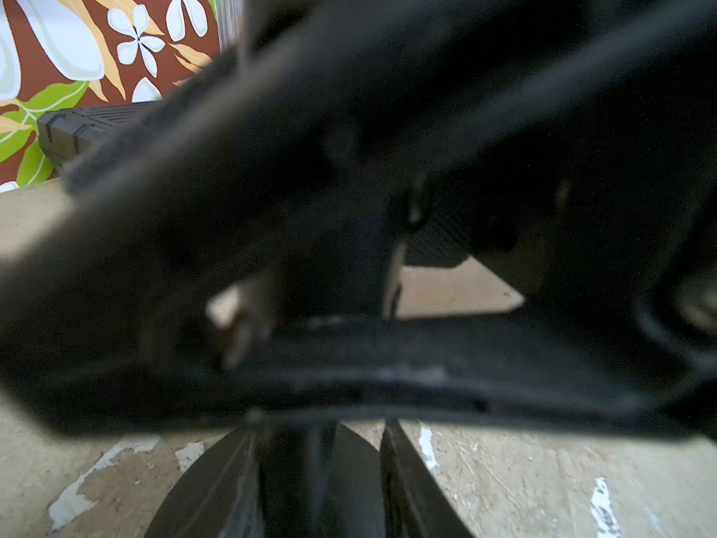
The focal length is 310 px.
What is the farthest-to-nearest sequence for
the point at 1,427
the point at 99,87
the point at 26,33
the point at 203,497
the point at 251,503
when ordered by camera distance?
the point at 99,87 > the point at 26,33 > the point at 1,427 > the point at 203,497 > the point at 251,503

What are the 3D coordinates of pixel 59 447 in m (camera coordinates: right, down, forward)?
(-0.148, 0.083, 0.139)

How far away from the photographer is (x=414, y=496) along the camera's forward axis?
0.07 m

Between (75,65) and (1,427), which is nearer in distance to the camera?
(1,427)

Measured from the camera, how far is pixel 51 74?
0.38 m

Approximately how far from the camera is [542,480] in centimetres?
16.6

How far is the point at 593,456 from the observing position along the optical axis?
0.592 ft

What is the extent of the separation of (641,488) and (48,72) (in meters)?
0.70

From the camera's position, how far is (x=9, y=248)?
0.26 m

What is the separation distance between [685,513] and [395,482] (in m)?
0.18

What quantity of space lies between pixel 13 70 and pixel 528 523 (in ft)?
2.14

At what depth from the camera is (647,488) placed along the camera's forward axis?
171mm

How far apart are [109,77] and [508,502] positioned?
68.0cm

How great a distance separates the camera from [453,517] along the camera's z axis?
0.211 ft

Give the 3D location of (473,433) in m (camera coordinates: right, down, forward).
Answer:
(0.063, 0.085, 0.180)

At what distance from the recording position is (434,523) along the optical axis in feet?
0.20

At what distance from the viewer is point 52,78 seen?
0.39 metres

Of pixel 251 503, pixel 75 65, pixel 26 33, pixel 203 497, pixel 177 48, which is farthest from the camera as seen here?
pixel 177 48

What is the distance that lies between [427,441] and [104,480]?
0.16 m

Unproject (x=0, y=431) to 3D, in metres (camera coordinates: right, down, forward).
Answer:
(-0.182, 0.078, 0.140)

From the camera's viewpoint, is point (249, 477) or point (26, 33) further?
point (26, 33)

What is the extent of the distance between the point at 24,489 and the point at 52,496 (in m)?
0.01

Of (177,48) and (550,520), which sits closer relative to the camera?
(550,520)
